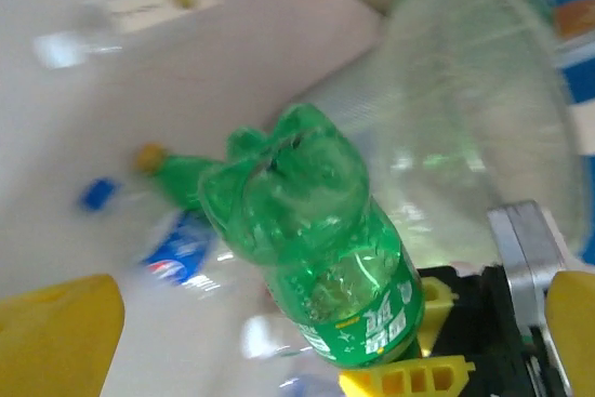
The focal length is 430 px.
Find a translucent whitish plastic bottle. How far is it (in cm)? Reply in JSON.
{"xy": [172, 240], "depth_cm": 35.9}
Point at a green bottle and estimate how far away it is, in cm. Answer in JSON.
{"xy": [290, 204], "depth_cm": 14.5}
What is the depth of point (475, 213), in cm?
29.0
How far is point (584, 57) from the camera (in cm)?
88.4
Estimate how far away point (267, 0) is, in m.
0.610
